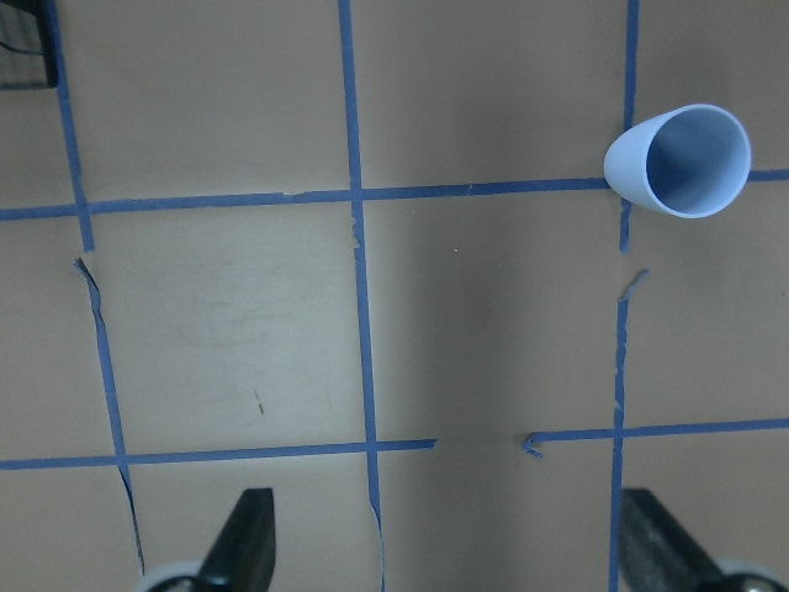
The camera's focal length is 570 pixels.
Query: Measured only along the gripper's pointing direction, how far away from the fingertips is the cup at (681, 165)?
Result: Around 33.9cm to go.
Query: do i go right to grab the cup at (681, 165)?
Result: yes
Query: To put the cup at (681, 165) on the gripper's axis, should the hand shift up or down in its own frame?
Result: It's up.
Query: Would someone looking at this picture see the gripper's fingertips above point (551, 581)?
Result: Yes.
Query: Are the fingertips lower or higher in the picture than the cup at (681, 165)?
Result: The fingertips are lower in the picture.
